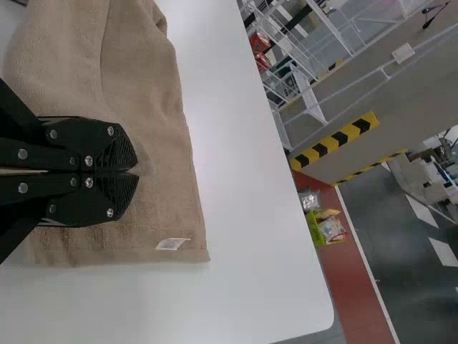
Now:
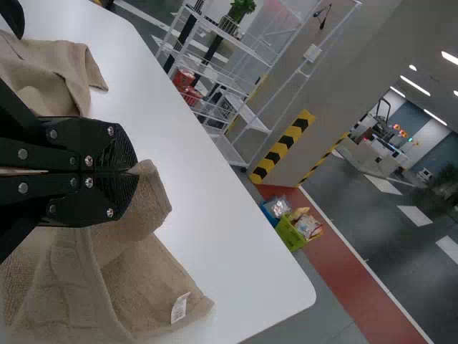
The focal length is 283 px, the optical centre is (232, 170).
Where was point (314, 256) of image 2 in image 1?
[327, 259]
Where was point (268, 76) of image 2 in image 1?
[345, 65]
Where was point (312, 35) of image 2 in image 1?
[410, 33]
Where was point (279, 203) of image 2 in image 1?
[311, 197]
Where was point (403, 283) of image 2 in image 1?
[406, 315]
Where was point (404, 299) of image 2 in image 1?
[401, 331]
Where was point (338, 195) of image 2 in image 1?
[371, 207]
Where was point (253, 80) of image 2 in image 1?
[327, 65]
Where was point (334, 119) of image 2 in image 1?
[399, 131]
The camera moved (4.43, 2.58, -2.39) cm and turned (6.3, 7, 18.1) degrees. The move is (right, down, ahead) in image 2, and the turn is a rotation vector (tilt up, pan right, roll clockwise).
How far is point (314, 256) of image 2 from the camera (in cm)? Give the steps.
In image 1: (327, 259)
Lens distortion: small
Without the rotation = (327, 259) rotated by (-6.3, -7, -18.1) degrees = (320, 261)
Disparity in x = 320 - 314 = 6 px, too small to triangulate
Depth by eye ≈ 225.5 cm
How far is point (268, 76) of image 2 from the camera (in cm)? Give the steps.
In image 1: (345, 65)
Lens distortion: small
Without the rotation = (345, 65) rotated by (-6.3, -7, -18.1) degrees = (273, 79)
Disparity in x = 273 - 268 = 5 px, too small to triangulate
Depth by eye ≈ 262.4 cm
